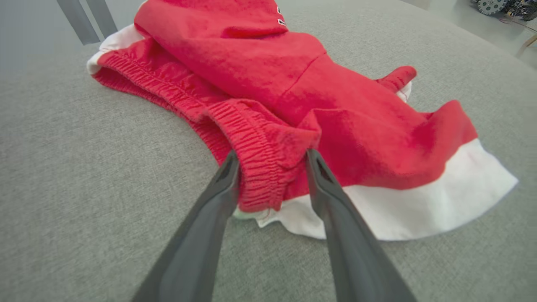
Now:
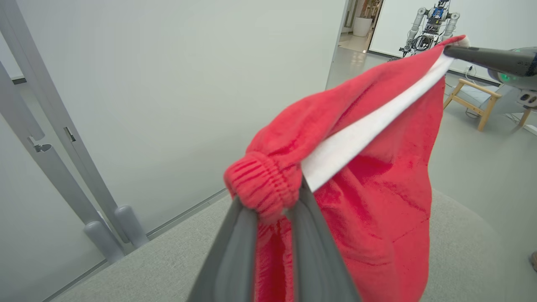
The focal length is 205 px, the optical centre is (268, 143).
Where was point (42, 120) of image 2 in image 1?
out of view
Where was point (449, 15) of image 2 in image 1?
out of view
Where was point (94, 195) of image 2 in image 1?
[92, 19]
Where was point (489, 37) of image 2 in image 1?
out of view
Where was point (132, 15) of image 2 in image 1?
out of view
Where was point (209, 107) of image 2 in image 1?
out of view
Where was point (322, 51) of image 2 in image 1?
out of view
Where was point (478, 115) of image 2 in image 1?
out of view
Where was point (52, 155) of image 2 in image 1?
out of view
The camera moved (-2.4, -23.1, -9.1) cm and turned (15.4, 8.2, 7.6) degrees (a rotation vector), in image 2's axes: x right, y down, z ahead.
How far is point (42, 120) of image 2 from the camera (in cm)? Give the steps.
Same point in image 1: out of view, so can't triangulate
Depth by eye ≈ 36.4 cm
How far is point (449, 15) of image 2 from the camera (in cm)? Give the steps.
Same point in image 1: out of view, so can't triangulate
Depth by eye ≈ 223.8 cm
